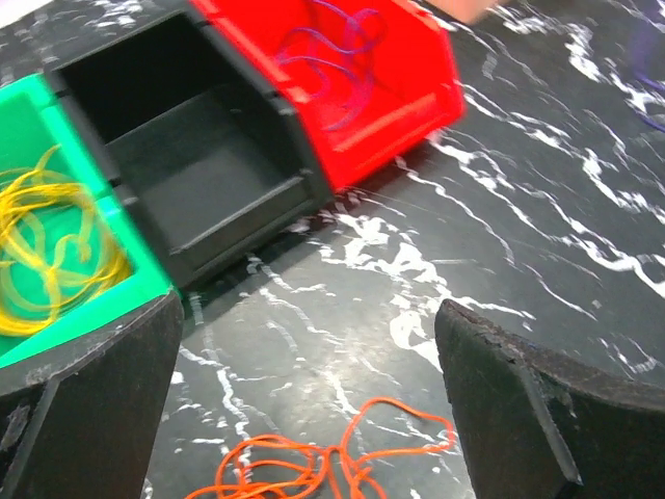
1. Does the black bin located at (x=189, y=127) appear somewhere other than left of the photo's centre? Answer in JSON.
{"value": "no"}
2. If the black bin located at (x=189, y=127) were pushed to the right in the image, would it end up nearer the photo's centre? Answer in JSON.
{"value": "yes"}
